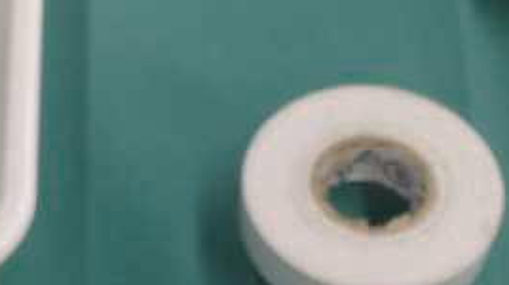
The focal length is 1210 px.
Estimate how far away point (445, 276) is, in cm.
33.7
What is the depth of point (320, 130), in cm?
36.7
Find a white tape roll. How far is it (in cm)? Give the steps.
Location: (339, 263)
Edge pixels: (242, 204), (504, 204)
Size in the image = 504 − 242 = 262 px
True size ≈ 7.6 cm
Distance from the camera = focal length × true size / size in the image = 1210 × 7.6 / 262 = 35.1 cm
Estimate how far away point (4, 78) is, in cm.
35.2
